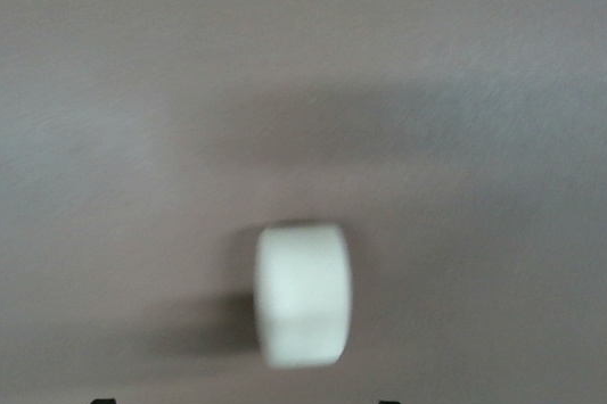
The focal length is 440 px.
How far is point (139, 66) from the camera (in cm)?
18.1
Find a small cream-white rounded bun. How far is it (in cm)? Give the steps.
Location: (302, 295)
Edge pixels: (299, 226), (307, 365)
Apparent span = sqrt((307 - 299)^2 + (365 - 226)^2) = 139 px
Real span: about 5.9 cm
Depth = focal length * real span / apparent span = 440 * 5.9 / 139 = 18.7 cm
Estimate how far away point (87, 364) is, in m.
0.21
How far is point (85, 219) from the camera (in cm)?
19.5
